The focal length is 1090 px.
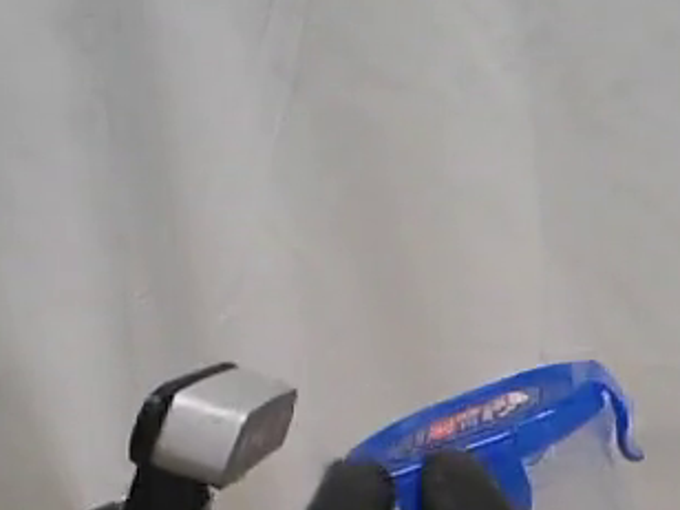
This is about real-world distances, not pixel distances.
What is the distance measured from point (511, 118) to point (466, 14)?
0.072 metres

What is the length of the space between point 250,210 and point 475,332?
0.183 m

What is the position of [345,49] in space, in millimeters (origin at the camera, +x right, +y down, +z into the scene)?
(4, -138, 733)

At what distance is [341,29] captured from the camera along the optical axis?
731 mm

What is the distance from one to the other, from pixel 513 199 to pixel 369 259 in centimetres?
11.0

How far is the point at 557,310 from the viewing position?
0.713 m

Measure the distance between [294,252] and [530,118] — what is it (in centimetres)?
19.3

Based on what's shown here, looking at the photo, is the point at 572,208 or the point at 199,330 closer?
the point at 572,208

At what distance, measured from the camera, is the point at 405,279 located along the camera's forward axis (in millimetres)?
748

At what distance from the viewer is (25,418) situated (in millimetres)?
887

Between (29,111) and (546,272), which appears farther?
(29,111)

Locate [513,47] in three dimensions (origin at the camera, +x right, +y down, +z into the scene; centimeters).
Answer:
(11.0, -13.1, 69.1)

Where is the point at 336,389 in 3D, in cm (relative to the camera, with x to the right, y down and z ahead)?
(-0.2, 9.7, 78.3)

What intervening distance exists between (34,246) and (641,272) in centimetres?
45.9

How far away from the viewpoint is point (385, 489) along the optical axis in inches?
4.11

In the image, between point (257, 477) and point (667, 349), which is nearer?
point (667, 349)

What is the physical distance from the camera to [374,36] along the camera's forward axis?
72.4 cm

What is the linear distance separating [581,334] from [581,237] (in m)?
0.065

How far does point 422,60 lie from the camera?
0.715 m

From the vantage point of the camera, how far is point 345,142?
29.32 inches

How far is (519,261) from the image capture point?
0.716m
